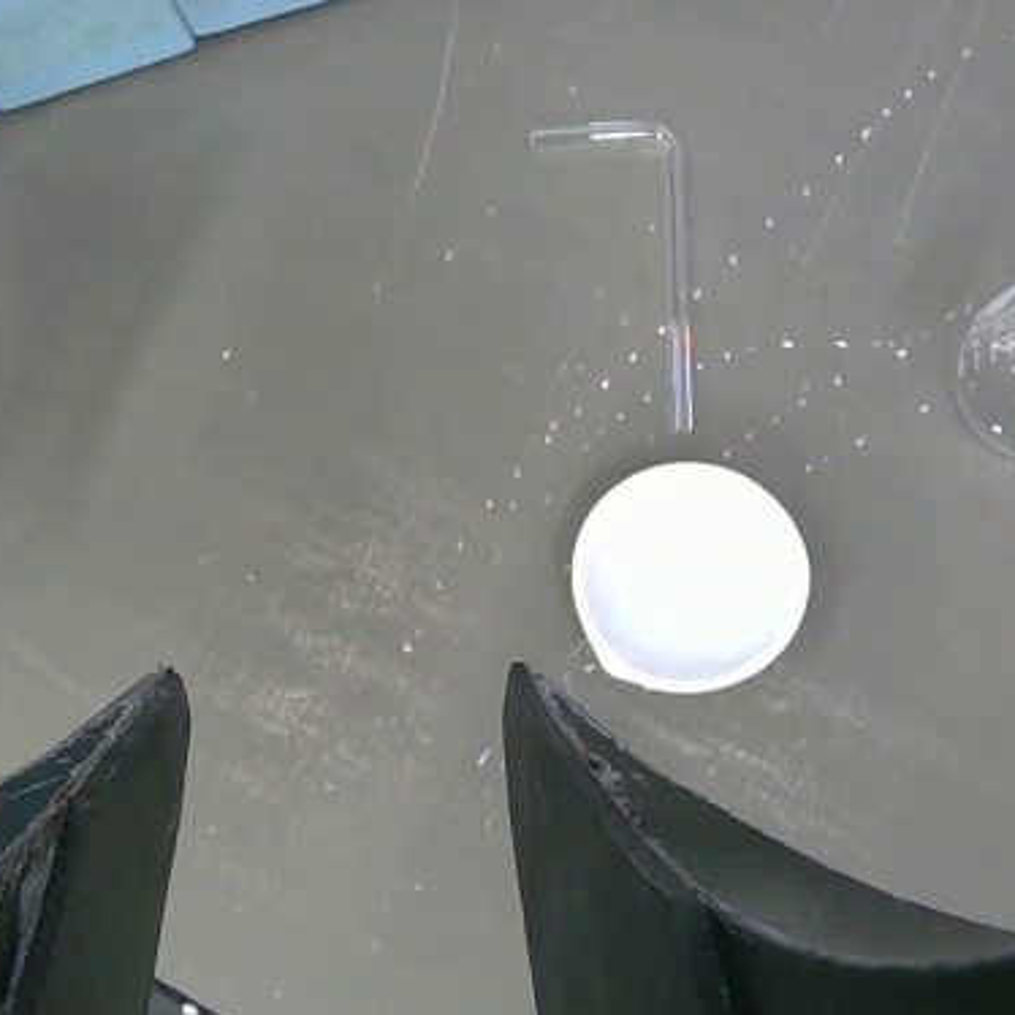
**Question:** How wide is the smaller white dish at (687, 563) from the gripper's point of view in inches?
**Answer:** 2.6 inches

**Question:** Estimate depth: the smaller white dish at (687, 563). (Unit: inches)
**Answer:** 12.2 inches

